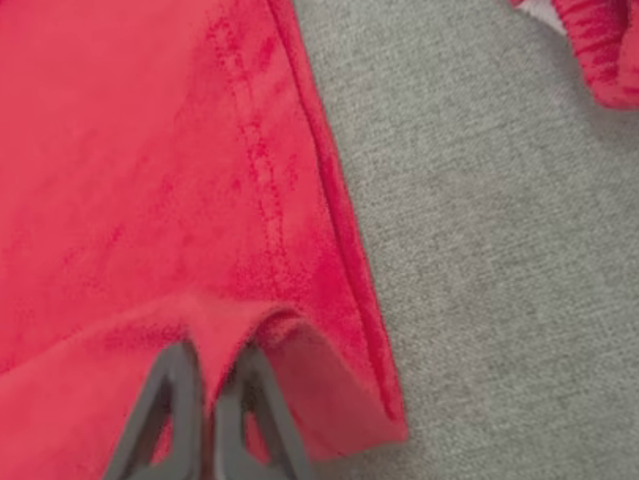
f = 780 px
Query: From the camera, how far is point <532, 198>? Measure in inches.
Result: 6.7 inches.
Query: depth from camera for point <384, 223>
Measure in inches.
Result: 7.0 inches.
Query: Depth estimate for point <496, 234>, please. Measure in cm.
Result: 16.8 centimetres.
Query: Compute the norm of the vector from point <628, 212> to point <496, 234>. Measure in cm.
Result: 2.5 centimetres.
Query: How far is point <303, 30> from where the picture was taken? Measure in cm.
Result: 22.1 centimetres.
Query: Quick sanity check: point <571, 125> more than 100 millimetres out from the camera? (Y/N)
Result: Y.
